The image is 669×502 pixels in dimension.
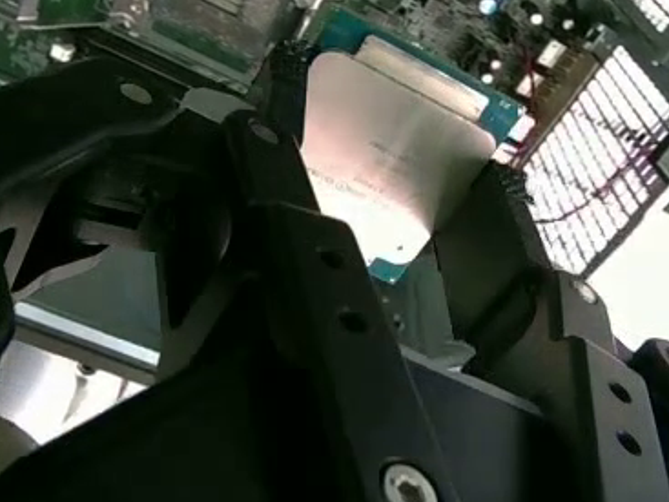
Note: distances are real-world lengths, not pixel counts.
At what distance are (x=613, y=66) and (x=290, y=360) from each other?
11.13 inches

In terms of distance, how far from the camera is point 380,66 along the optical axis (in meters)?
0.137

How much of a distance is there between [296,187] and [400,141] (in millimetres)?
51

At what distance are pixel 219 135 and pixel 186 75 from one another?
26.9 cm

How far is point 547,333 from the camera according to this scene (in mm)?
109

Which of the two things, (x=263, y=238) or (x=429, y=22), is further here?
(x=429, y=22)

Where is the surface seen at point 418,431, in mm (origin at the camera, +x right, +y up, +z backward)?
(8, -17, -70)

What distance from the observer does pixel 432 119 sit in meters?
0.142

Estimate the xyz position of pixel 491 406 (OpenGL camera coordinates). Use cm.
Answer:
(1.9, -1.8, -8.9)

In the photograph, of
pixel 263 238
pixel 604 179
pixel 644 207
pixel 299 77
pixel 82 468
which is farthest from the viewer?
pixel 604 179

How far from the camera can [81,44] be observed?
35.1cm

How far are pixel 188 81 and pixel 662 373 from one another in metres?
0.303

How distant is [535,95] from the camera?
13.77 inches

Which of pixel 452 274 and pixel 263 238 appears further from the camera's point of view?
pixel 452 274

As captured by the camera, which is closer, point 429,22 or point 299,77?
point 299,77

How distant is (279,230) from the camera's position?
3.41 inches

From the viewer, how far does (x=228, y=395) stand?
0.074 m

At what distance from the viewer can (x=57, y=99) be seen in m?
0.094

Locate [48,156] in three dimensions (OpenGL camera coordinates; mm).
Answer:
(-34, 11, -85)

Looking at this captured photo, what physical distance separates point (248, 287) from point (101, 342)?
20.2 centimetres

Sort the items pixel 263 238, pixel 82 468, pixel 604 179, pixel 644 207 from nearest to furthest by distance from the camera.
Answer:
pixel 82 468 < pixel 263 238 < pixel 644 207 < pixel 604 179

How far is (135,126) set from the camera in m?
0.098

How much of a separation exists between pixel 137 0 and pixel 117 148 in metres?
0.268
